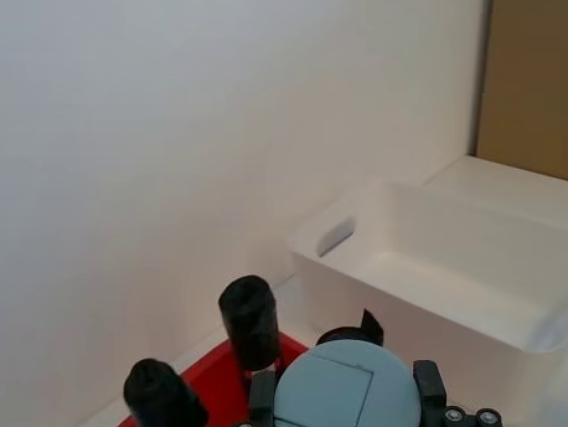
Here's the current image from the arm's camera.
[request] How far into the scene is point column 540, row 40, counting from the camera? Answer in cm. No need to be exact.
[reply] Around 78 centimetres.
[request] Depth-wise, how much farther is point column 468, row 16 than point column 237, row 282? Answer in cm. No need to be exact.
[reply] Around 41 centimetres.
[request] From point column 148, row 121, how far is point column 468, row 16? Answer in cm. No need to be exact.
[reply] Around 61 centimetres.
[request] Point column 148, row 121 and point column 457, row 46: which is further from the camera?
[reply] Point column 457, row 46.
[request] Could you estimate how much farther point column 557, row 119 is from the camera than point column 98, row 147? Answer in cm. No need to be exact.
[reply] Around 37 centimetres.
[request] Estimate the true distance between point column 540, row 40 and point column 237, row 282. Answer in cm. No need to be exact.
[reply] Around 68 centimetres.
